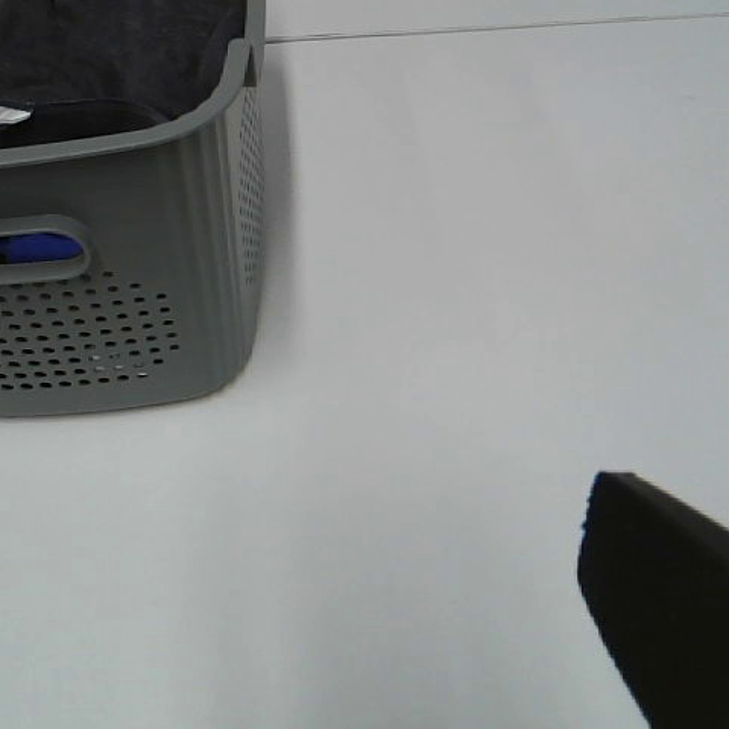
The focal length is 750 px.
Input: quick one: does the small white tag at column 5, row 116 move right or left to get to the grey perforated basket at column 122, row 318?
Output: Right
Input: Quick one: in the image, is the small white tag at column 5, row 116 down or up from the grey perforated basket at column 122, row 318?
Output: Up
